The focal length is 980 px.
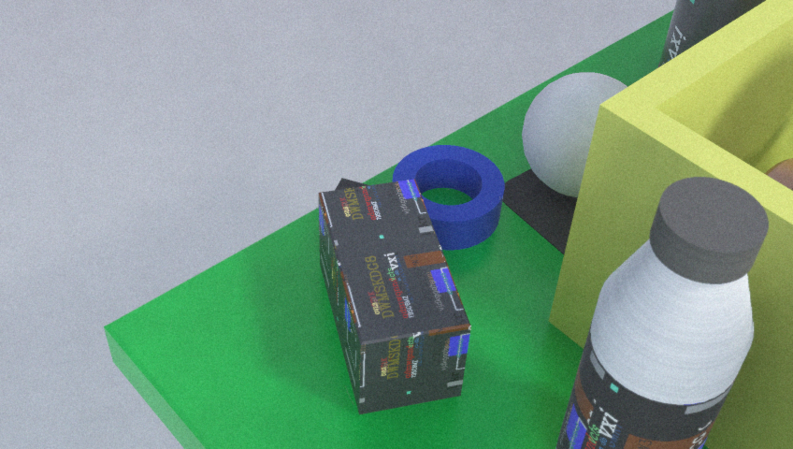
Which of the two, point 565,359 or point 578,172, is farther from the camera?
point 578,172

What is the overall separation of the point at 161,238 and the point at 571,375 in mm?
950

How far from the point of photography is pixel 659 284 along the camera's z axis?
28.3 cm

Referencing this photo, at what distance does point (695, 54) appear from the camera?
0.369 meters

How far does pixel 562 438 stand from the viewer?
0.356 metres

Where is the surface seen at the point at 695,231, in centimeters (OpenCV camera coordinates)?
(8.2, 0.2, 26.9)

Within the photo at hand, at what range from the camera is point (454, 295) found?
0.378 metres

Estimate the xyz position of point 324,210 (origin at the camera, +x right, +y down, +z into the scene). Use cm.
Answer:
(-3.0, -0.6, 40.8)

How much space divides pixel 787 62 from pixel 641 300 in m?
0.182

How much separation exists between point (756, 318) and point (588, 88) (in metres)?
0.152

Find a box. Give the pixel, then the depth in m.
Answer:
(392, 296), 0.376 m

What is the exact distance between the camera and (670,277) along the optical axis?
28.0 cm

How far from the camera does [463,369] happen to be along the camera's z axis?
1.274ft

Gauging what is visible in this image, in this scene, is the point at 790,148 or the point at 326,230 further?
the point at 790,148

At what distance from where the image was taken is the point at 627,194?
14.02 inches

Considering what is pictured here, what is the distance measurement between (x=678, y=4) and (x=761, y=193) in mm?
223

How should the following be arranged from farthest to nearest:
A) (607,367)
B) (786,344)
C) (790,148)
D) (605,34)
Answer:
(605,34), (790,148), (786,344), (607,367)

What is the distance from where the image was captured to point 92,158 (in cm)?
138.3
